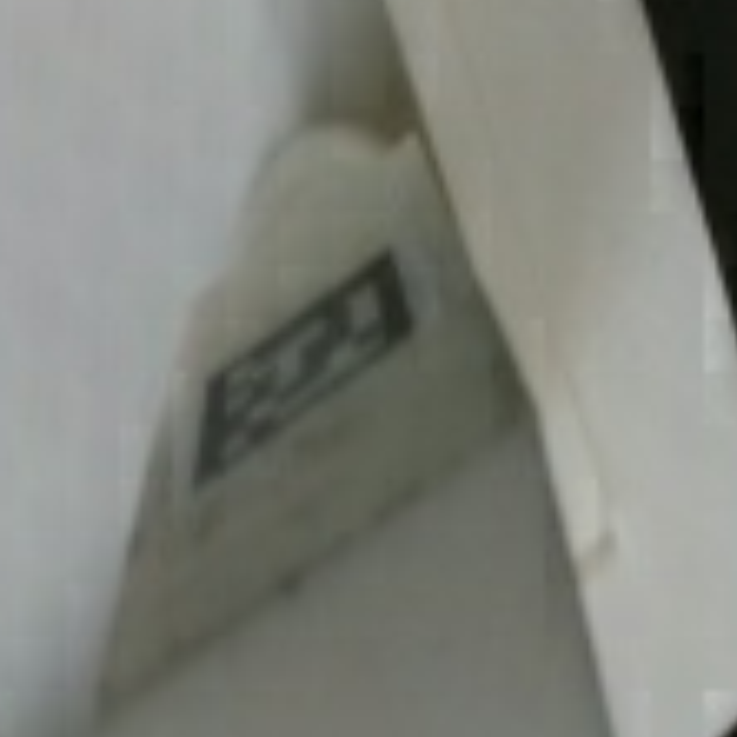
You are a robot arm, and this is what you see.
Estimate the distance from the camera to the point at (680,594). Tell me briefly.
=> About 144 mm from the camera.
Is the point at (421,634) in excess of 50 mm from the lens? True or false?
=> True
Find the real distance, not the image one, between the point at (680,594) and the point at (209,554). Tell me briefly.
=> About 84 mm, straight-line.
Verify: the point at (600,248) has smaller depth from the camera than the point at (209,554). True or false?
=> False
Give me the range from the camera to the point at (162,16). Tell me briefly.
=> Approximately 154 mm.
Camera-to-point at (733,421) range? Tell me briefly.
=> 140 mm from the camera.
